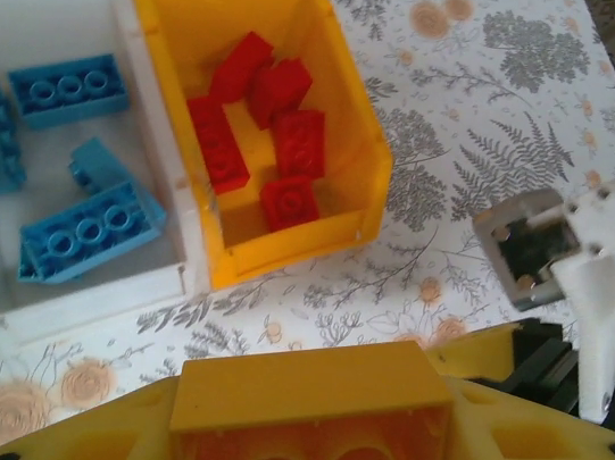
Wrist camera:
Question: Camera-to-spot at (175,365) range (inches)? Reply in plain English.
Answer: It's 11.1 inches away.

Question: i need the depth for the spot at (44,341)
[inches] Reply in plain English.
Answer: It's roughly 9.2 inches from the lens.

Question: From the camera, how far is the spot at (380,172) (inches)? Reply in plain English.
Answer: I'd estimate 10.8 inches.

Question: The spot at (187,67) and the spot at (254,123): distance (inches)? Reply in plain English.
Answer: Roughly 2.4 inches in a straight line.

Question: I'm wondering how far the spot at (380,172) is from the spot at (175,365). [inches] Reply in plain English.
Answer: About 7.0 inches.

